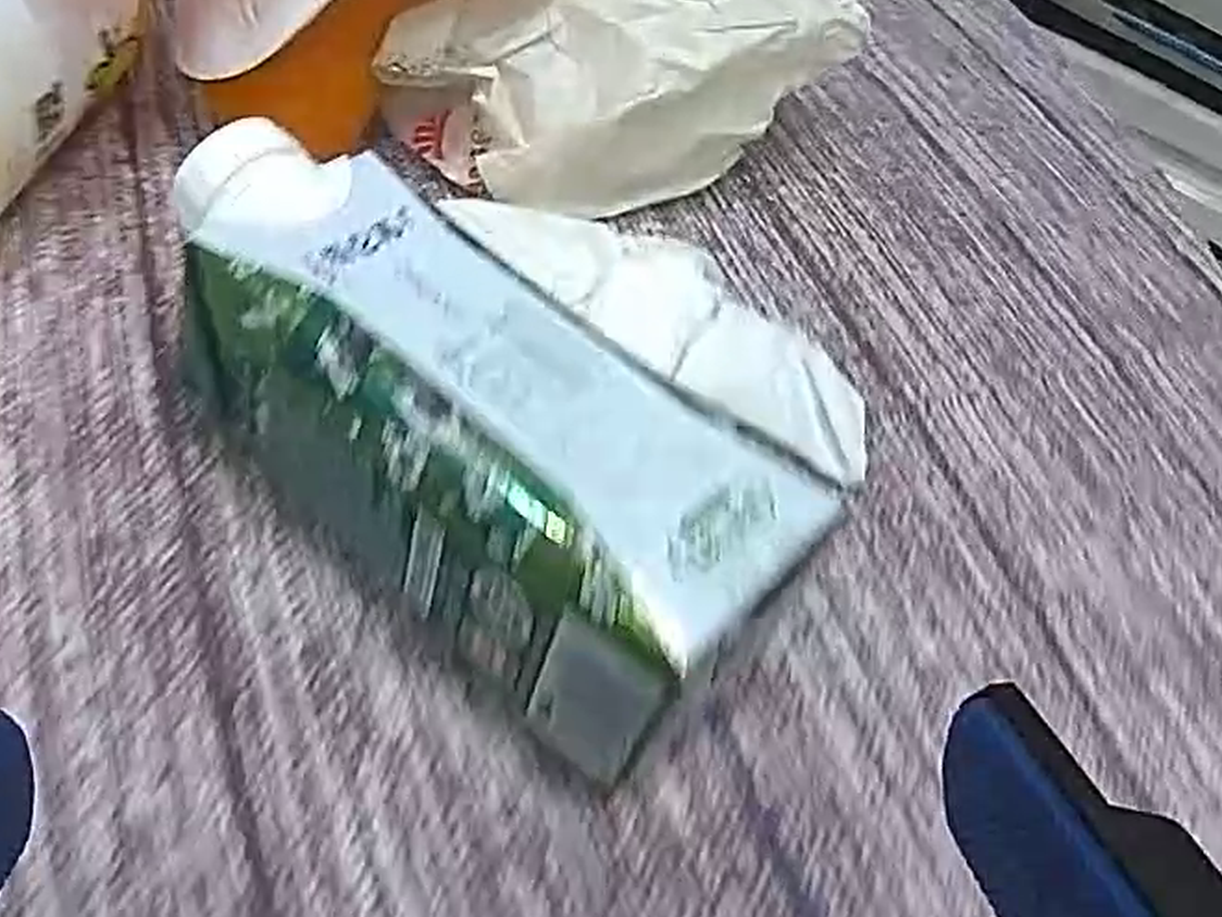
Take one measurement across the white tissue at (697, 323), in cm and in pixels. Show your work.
Actual size: about 9.3 cm
Endpoints: (517, 207), (865, 432)
Size in the image = sqrt((865 - 517)^2 + (432 - 207)^2) = 414 px
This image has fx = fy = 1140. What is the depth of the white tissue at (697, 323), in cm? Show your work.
Depth = focal length * actual size / size in the image = 1140 * 9.3 / 414 = 25.6 cm
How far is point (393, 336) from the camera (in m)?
0.178
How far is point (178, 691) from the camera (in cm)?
18.1
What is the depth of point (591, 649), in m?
0.159
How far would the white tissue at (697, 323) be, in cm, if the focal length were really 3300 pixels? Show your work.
Depth = focal length * actual size / size in the image = 3300 * 9.3 / 414 = 74.1 cm
